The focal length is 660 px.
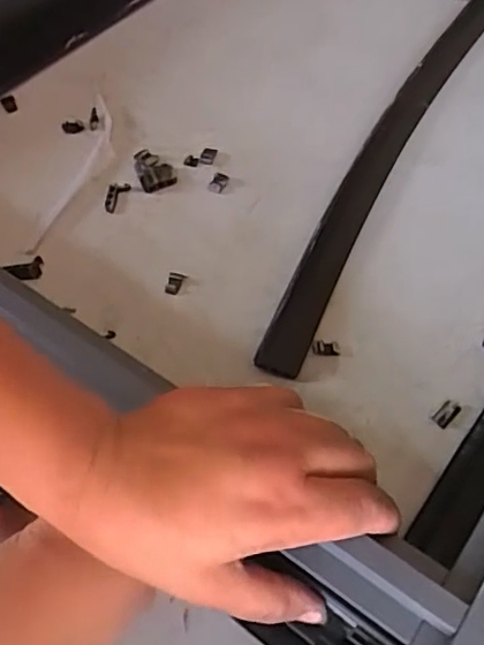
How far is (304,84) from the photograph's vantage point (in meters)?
0.607

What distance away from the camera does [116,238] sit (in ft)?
1.611

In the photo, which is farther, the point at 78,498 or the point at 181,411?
the point at 181,411

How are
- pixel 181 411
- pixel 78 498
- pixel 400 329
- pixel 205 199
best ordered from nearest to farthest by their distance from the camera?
pixel 78 498 < pixel 181 411 < pixel 400 329 < pixel 205 199

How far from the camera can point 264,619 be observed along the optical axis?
28.0 cm

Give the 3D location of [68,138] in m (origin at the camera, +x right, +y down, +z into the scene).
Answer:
(-0.149, -0.158, 0.567)

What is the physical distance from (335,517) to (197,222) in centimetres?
29.0

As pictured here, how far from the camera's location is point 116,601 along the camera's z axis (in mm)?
278

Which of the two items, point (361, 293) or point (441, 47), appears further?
point (441, 47)

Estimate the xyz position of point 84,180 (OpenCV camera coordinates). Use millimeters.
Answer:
(-127, -115, 532)

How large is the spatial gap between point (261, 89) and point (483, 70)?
21.3cm

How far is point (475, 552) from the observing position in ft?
0.931

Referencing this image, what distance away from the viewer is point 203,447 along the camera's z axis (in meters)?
0.269

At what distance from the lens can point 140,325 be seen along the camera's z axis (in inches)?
17.51

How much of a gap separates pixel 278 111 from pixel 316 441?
385 mm

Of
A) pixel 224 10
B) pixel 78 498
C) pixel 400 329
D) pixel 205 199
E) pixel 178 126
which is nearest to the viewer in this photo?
pixel 78 498

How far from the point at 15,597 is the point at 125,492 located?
5.8 cm

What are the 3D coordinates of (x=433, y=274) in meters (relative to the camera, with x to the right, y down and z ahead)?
(0.136, -0.034, 0.465)

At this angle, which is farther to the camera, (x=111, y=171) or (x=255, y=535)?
(x=111, y=171)

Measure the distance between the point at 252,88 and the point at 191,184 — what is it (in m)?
0.137

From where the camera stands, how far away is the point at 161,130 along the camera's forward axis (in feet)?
1.865

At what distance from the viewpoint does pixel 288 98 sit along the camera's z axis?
1.949ft

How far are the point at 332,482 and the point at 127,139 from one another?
0.388 meters
